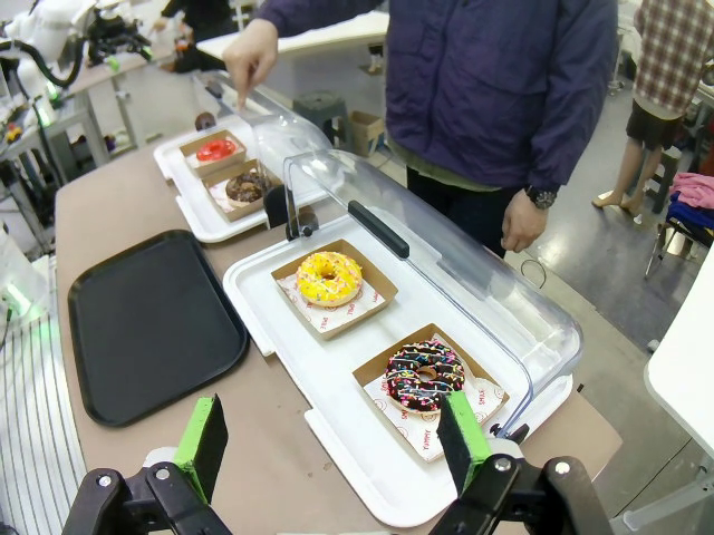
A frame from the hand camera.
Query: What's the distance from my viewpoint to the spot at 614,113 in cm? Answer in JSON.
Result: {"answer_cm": 250.9}
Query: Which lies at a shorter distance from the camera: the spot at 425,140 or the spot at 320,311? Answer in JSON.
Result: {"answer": "spot at 320,311"}
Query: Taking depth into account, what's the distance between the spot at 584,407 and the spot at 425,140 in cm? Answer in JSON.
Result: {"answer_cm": 49.5}
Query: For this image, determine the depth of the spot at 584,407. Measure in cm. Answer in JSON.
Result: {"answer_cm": 44.9}
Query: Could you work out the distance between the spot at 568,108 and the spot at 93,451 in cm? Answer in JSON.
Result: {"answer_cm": 80.8}
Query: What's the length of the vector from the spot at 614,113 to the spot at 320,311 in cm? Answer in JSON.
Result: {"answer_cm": 314.3}
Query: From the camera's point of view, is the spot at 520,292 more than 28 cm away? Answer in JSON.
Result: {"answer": true}
